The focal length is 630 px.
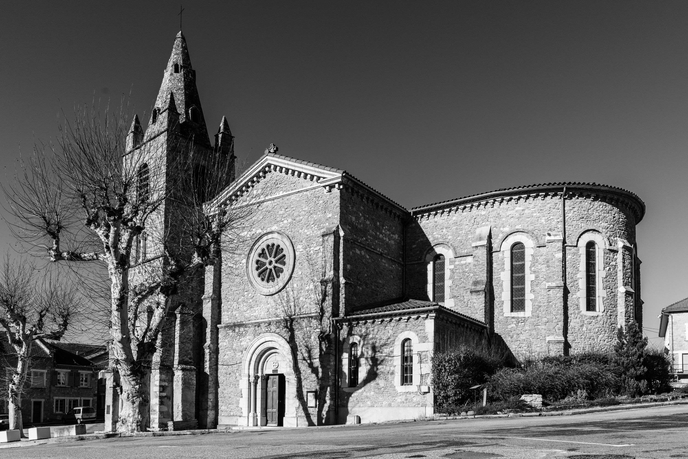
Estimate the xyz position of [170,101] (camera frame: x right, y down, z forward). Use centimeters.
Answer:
(-932, -690, 3378)

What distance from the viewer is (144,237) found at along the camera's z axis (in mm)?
24891

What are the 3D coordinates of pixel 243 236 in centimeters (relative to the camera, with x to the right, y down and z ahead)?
(-476, 34, 2967)

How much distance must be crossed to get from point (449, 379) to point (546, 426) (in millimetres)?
8632

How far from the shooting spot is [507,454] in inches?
342

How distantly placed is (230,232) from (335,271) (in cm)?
641

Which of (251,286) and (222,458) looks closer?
(222,458)

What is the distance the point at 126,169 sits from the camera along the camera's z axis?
20141 mm

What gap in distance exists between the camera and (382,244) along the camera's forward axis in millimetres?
29172

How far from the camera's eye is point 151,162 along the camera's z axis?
33.3 meters

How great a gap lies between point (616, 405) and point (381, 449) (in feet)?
45.9

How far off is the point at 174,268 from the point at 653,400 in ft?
56.5

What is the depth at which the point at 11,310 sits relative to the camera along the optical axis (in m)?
27.5

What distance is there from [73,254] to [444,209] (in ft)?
55.3

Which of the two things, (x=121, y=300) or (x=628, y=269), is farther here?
(x=628, y=269)

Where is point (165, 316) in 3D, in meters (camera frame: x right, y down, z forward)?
(-5.72, 2.79, 20.19)

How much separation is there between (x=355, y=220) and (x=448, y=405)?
8.88 m

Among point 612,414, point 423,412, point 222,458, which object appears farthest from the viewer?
point 423,412

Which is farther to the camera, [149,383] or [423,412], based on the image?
[149,383]

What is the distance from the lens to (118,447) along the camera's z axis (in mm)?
13375

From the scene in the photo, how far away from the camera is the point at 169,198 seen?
1109 inches

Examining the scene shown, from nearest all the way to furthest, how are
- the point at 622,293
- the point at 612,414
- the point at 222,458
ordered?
1. the point at 222,458
2. the point at 612,414
3. the point at 622,293

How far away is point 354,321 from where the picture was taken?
2530 cm
